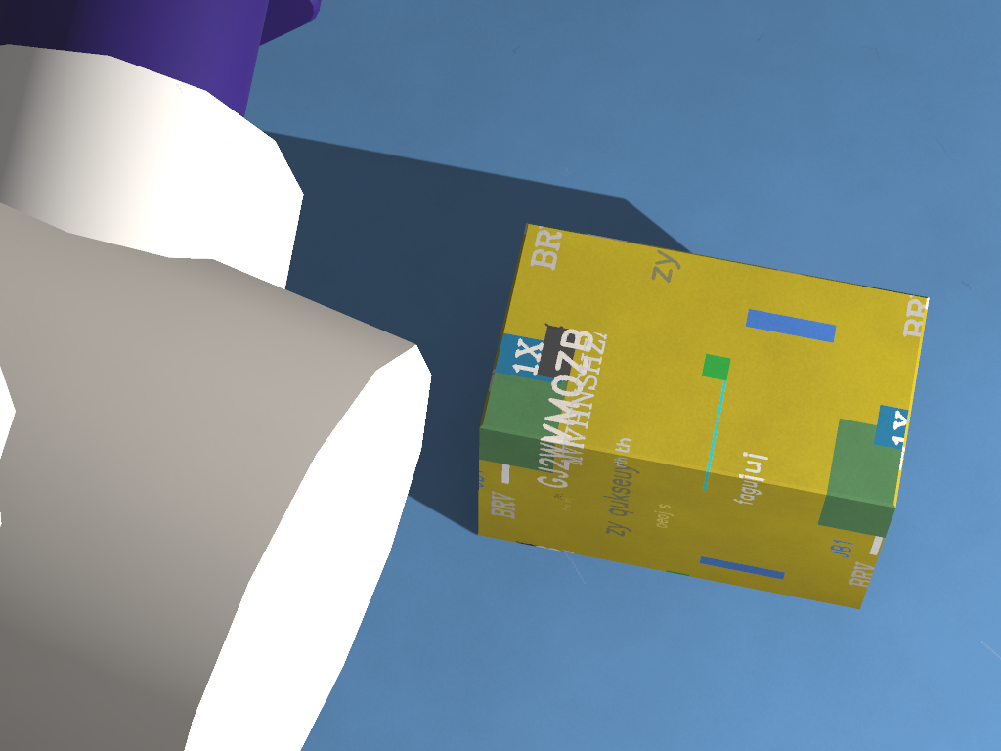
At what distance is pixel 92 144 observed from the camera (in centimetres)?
51.0

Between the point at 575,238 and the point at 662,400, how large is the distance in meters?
0.06

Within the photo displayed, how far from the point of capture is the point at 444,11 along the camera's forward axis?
96.3 centimetres

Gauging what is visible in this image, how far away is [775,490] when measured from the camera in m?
0.81

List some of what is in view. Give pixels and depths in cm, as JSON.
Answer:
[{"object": "box", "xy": [698, 415], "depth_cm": 81.3}]

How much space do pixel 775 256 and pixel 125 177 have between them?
1.454ft

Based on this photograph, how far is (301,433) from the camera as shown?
0.47m

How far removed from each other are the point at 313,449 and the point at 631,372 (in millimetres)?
354

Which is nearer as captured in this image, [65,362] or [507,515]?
[65,362]

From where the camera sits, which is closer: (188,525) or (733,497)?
(188,525)

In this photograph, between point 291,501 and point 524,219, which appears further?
point 524,219

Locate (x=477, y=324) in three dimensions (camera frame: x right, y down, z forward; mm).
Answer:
(-7, -16, 915)

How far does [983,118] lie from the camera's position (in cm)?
94.8

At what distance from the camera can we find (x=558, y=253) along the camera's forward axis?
2.735 ft

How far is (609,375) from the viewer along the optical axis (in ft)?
2.68

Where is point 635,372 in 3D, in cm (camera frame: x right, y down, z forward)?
(3.8, -0.1, 81.8)

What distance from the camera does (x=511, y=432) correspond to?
0.81 meters

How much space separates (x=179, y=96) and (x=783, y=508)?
13.32 inches
